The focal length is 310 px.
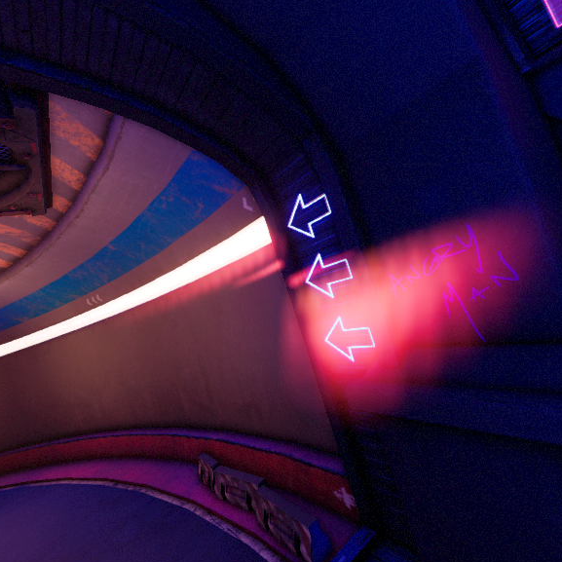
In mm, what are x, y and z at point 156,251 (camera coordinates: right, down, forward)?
(-5120, -1229, 12883)

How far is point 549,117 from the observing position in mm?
5287

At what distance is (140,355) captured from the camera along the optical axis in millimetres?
16525

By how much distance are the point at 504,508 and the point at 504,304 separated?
3.05 metres

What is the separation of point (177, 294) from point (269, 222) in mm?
7585

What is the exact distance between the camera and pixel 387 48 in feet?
14.4

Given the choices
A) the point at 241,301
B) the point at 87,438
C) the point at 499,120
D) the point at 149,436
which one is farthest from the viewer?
the point at 87,438

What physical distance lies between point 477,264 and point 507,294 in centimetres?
56

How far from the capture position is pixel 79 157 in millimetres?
8809

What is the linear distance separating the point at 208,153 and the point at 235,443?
33.7 feet

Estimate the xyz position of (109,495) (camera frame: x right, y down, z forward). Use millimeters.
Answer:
(-7566, 9446, 14212)

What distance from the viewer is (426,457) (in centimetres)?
553

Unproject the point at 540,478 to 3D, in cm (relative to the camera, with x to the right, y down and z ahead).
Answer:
(345, 262, 418)

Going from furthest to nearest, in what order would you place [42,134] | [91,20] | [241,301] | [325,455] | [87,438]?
[87,438], [241,301], [325,455], [42,134], [91,20]

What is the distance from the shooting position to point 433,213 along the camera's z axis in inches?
190

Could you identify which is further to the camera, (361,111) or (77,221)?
(77,221)

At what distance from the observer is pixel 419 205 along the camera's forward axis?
16.3ft

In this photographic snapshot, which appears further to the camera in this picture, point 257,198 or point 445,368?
point 257,198

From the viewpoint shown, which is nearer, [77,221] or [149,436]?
[77,221]

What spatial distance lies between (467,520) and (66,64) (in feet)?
33.6

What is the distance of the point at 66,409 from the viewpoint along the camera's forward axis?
67.1 ft

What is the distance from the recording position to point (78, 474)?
1735cm

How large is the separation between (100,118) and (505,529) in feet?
36.6
